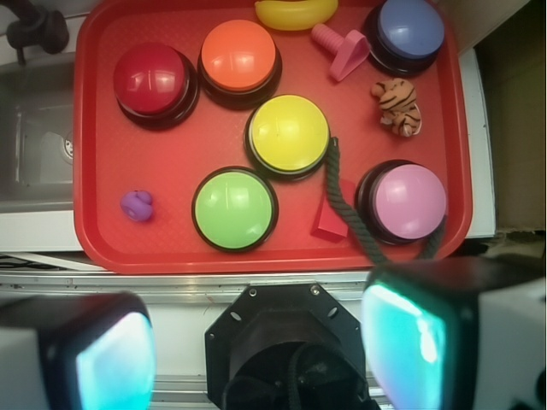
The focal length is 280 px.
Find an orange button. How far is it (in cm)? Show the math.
Pixel: (240, 57)
Edge pixels: (200, 57), (277, 57)
Size in the image = 277 - 200 = 77 px
True size: about 7.7 cm
Depth = focal length * true size / size in the image = 280 * 7.7 / 77 = 28.0 cm
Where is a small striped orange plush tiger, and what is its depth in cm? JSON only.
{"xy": [398, 107], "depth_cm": 25.8}
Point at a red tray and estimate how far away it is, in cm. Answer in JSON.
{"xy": [95, 103], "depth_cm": 31.6}
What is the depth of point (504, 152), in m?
0.292
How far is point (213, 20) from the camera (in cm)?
32.0
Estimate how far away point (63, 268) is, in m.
0.314
